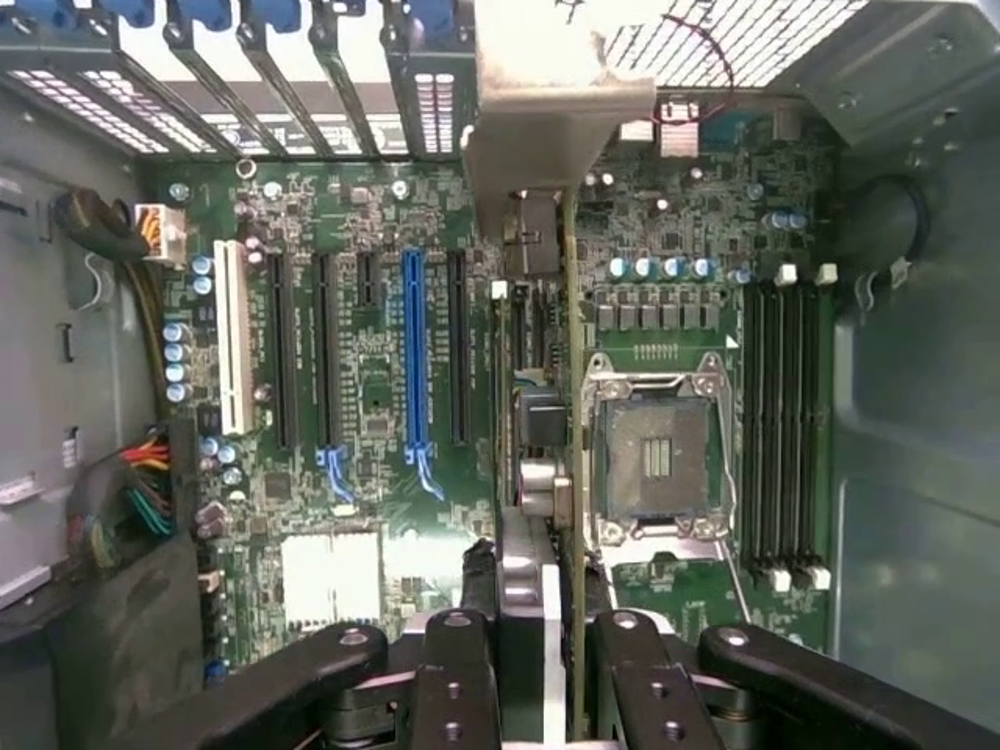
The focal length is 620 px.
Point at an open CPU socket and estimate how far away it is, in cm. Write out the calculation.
Position in the image: (655, 463)
Edges: (656, 372), (662, 554)
Size in pixels = √((662 - 656)² + (554 - 372)²) = 182 px
True size ≈ 8.8 cm
Depth = focal length · true size / size in pixels = 620 · 8.8 / 182 = 30.0 cm
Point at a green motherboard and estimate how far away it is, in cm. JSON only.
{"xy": [360, 221], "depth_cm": 28.5}
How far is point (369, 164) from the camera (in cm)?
28.4
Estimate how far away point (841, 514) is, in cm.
30.4
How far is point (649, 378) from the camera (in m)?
0.298
